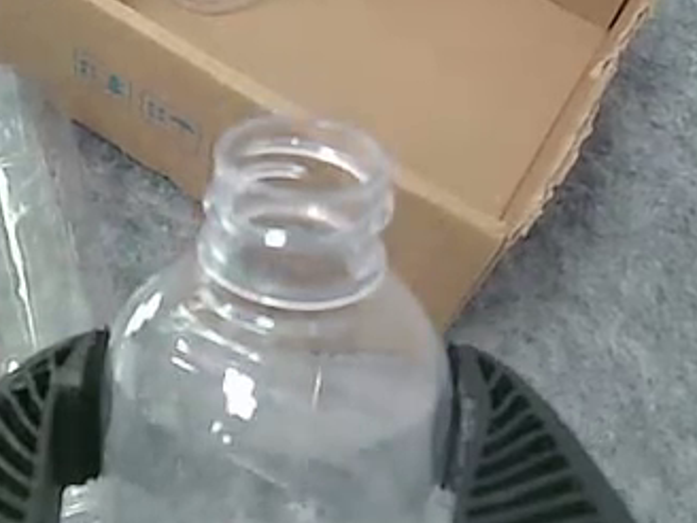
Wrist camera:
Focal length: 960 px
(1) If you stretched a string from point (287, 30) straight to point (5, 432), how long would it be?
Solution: 10.4 inches.
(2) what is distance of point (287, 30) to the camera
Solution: 13.7 inches.
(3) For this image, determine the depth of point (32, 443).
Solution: 4.2 inches.
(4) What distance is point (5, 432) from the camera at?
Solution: 4.1 inches.
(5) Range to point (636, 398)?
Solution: 11.5 inches.
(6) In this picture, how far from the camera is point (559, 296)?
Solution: 12.1 inches.
